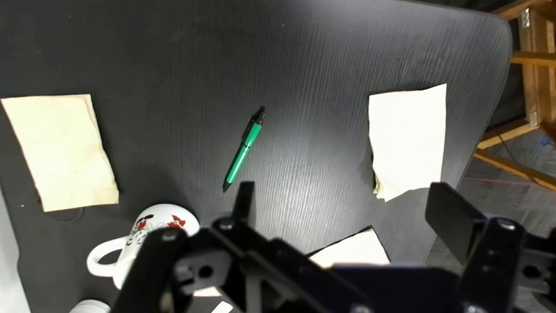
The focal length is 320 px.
Need depth of point (92, 206) from the camera. (Unit: cm) Just the number.
48.5
Compute the depth of the pen near (243, 150) in camera coordinates. (Unit: cm) Just the number.
44.7
What's the range from the camera to the mug near (163, 217) (cm)? Just the number.
45.8
Nearer to camera: point (74, 132), or point (188, 297)?
point (188, 297)
